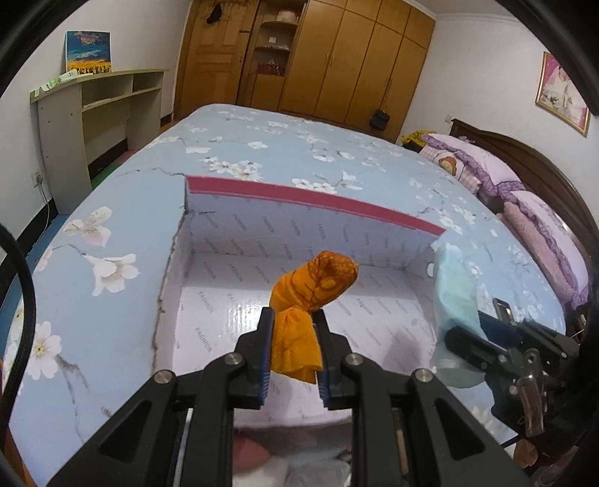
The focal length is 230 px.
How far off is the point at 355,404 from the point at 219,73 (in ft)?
11.011

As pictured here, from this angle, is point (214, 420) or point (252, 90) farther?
point (252, 90)

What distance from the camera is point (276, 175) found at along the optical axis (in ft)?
1.374

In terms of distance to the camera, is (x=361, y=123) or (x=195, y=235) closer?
(x=195, y=235)

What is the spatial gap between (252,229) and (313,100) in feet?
8.835

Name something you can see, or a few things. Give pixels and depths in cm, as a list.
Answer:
- bed [262,150]: 51.7 cm
- box [300,240]: 23.2 cm
- orange cloth [311,296]: 10.7 cm

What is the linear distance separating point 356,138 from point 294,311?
1188mm

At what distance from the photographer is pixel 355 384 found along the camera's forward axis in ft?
0.221

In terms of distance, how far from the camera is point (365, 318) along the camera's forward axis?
22.2 cm

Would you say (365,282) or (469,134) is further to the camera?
(469,134)

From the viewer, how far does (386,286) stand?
0.857 feet

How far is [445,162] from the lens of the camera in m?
1.103

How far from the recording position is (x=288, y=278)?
12.2 cm

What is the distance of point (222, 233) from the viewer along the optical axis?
0.211 m

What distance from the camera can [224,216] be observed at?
19.4 centimetres

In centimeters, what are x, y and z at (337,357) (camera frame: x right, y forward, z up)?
(1.8, 8.0, -3.9)

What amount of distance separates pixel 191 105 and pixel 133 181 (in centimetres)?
309.5

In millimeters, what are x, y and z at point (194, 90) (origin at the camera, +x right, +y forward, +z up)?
(-1294, 2313, 2237)
